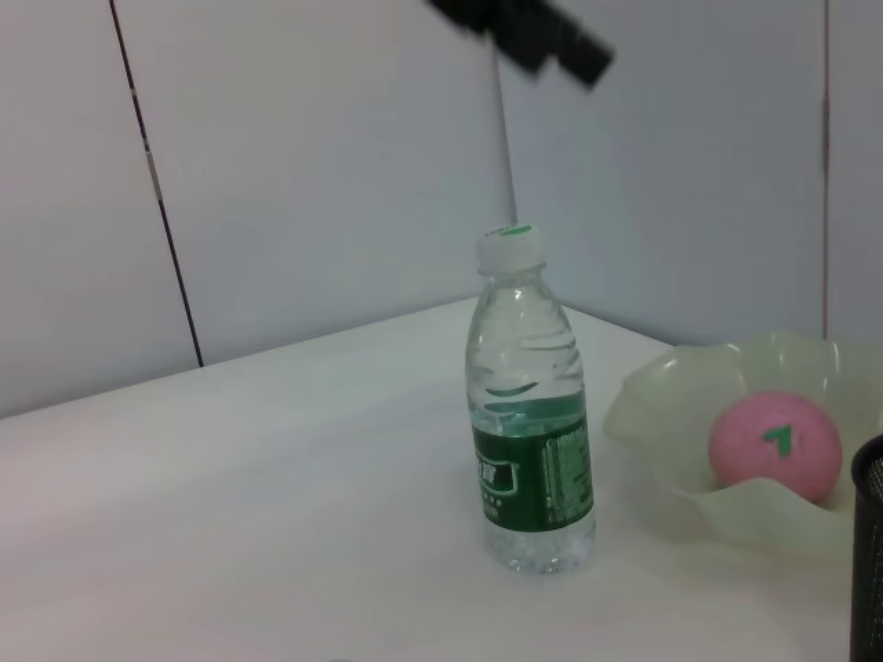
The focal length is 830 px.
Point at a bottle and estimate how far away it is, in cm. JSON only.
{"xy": [531, 414], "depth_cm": 40.3}
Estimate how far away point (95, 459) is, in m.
0.65
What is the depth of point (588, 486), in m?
0.43
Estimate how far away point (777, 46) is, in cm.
55.6
